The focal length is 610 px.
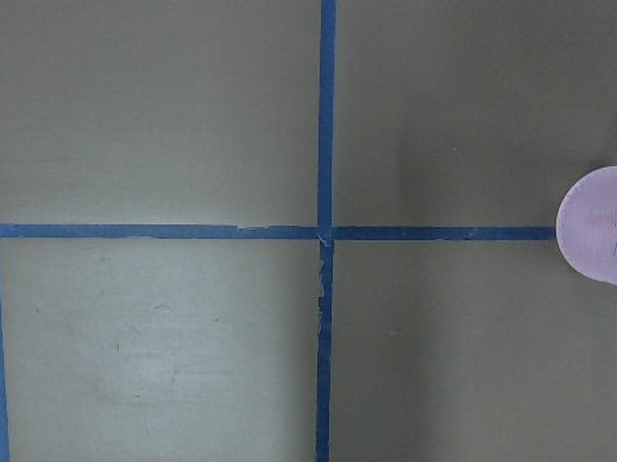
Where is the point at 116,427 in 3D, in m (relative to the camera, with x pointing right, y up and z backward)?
(-0.144, -0.148, -0.447)

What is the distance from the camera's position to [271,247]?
1.442 ft

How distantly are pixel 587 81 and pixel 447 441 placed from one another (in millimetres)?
277

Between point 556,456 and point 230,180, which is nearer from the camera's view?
point 230,180

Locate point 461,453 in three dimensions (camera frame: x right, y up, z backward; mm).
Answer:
(116, -169, -464)

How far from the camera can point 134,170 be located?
0.429 m

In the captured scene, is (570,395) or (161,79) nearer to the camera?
(161,79)

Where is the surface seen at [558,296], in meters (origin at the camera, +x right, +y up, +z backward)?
(0.181, -0.048, -0.455)

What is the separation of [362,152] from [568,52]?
6.12 inches

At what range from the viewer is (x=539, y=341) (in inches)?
18.01

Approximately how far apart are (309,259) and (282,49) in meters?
0.147

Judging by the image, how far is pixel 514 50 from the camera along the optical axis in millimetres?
435

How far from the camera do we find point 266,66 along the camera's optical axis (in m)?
0.426

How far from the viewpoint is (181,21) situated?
420 mm

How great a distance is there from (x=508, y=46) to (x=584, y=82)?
0.059m

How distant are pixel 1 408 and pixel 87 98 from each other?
23.8cm

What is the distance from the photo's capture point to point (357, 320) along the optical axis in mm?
448

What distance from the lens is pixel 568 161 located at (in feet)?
1.459

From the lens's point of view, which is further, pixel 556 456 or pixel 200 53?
pixel 556 456

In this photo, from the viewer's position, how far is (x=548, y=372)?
0.460 m

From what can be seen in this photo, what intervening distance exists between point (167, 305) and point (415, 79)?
23.7 centimetres
